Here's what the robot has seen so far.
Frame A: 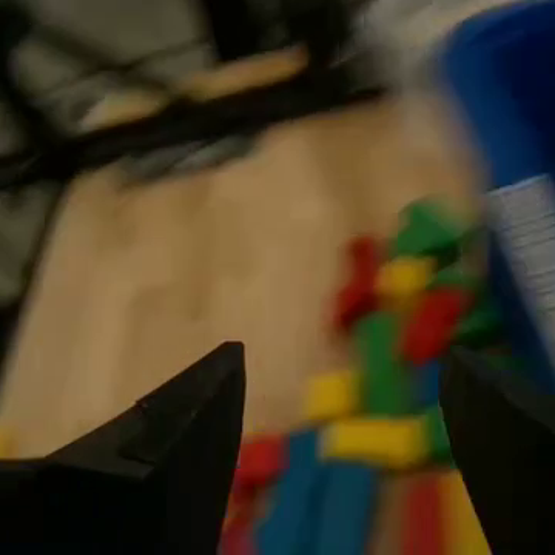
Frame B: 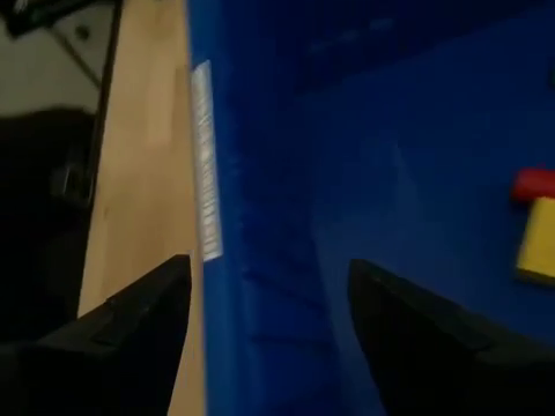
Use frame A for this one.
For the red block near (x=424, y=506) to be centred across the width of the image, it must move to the left.
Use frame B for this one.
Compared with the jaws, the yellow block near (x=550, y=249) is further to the right in the image.
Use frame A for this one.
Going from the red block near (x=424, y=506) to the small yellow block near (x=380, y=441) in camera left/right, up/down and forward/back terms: 2.3 cm left, 3.2 cm up and 2.4 cm forward.
